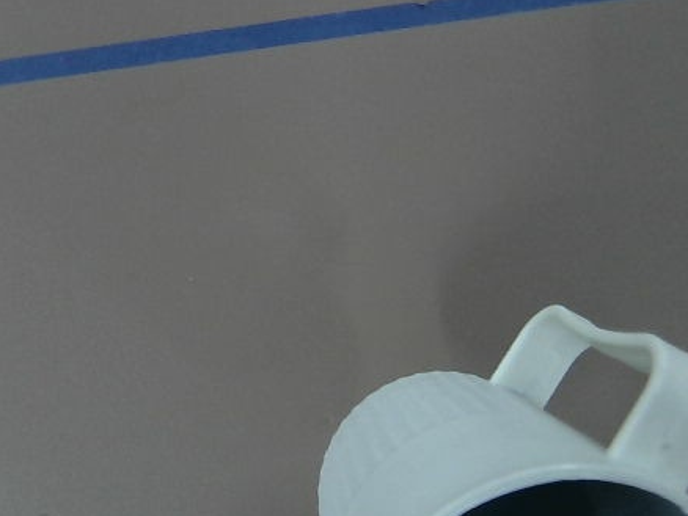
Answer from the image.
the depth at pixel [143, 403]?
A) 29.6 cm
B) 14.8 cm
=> A
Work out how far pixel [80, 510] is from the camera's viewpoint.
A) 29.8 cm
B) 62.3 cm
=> A
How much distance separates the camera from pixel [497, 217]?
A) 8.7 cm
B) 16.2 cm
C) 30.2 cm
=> C
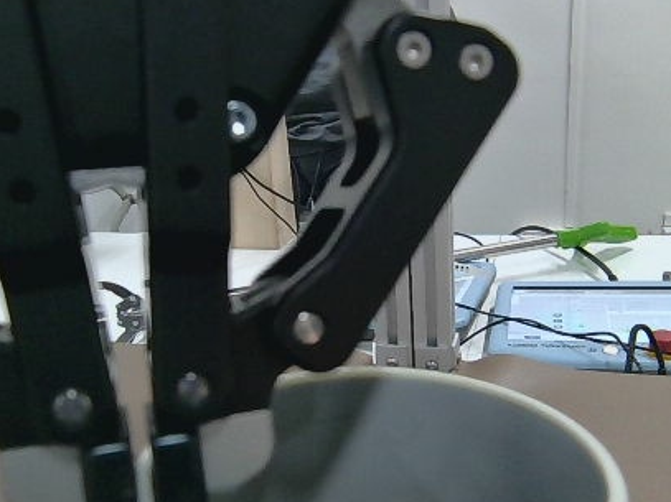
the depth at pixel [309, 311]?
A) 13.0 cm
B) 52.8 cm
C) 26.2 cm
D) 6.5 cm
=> A
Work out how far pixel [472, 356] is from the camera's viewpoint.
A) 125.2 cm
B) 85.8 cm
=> B
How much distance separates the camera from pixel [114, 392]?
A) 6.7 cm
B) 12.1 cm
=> B
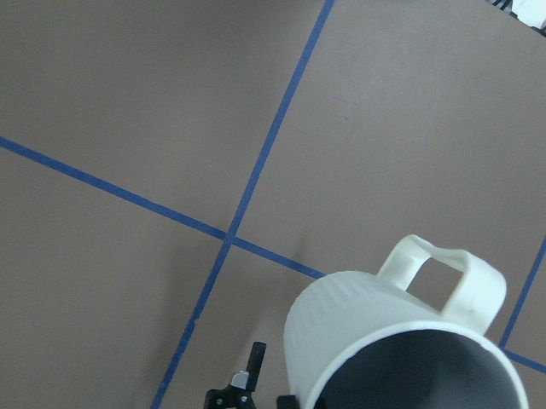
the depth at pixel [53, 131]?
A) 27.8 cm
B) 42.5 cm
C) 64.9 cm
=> B
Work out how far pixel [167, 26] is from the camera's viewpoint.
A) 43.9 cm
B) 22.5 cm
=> A
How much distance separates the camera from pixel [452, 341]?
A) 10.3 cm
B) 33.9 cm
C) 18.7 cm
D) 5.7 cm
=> C
